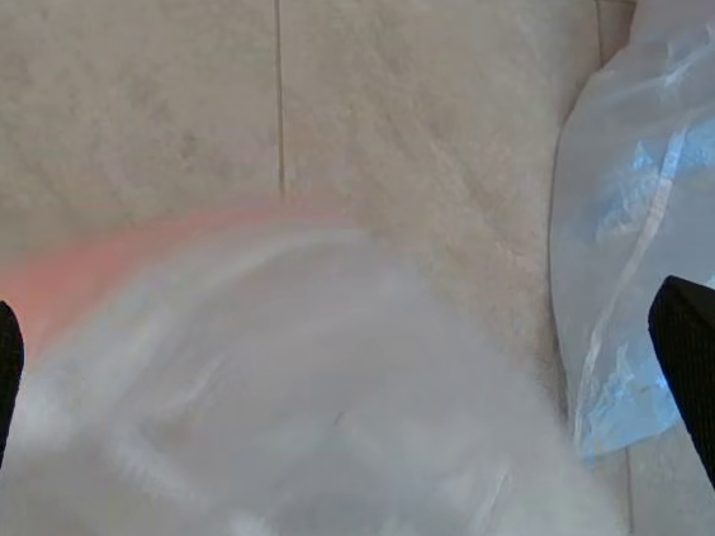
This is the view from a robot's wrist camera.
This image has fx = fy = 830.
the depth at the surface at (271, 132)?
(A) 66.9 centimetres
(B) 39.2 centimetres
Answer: A
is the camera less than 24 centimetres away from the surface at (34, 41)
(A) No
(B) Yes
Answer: A
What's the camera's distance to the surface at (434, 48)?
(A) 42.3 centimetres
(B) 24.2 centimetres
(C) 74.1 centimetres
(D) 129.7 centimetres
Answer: C
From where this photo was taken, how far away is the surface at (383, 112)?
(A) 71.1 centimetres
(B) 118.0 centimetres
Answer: A
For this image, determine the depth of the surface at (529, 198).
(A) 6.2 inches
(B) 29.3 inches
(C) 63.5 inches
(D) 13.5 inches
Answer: B
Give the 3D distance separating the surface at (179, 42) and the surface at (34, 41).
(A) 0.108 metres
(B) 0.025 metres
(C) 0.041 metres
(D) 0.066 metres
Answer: A
